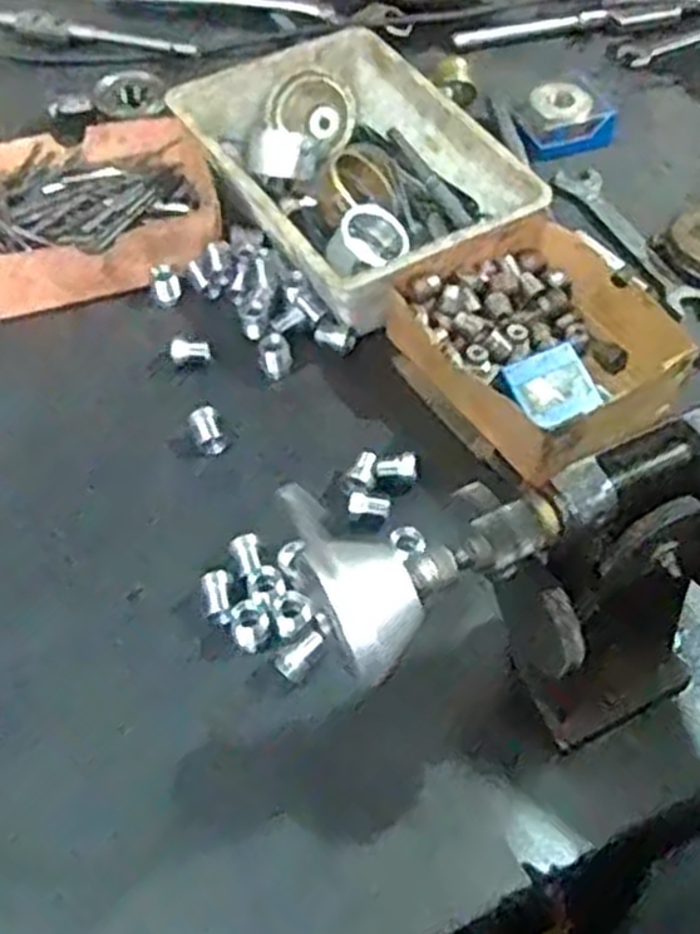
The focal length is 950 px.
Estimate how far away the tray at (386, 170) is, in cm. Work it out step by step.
Edges: (172, 89), (384, 324)
Actual span ~ 22.7 cm
Span in the image = sqrt((384 - 172)**2 + (324 - 89)**2) = 316 px
Depth = focal length * actual span / span in the image = 950 * 22.7 / 316 = 68.2 cm
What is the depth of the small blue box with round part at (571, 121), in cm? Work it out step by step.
Edges: (513, 115), (617, 115)
Actual span ~ 8.4 cm
Span in the image = 617 - 513 = 104 px
Depth = focal length * actual span / span in the image = 950 * 8.4 / 104 = 76.7 cm
